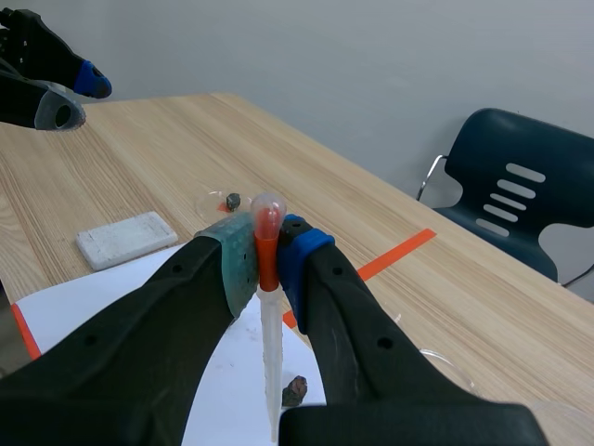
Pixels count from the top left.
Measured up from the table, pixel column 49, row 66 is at 8.1 inches.
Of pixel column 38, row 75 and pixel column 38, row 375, pixel column 38, row 75 is lower.
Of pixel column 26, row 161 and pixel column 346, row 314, pixel column 346, row 314 is higher.
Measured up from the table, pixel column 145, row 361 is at 10.0 inches.
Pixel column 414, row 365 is 10.6 inches above the table.
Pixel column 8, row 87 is 8.9 inches above the table.
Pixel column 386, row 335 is 10.5 inches above the table.
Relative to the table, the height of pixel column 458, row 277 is 0.0 inches.
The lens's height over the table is 12.6 inches.
